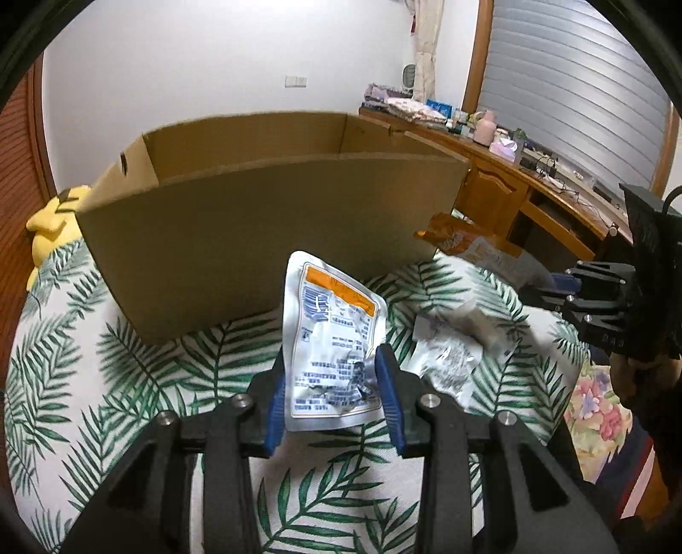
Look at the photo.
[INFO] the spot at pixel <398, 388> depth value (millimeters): 89
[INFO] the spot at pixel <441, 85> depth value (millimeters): 1518
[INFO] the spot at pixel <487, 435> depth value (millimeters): 64
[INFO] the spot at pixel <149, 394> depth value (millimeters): 139
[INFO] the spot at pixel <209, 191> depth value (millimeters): 119
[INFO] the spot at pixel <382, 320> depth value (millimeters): 148
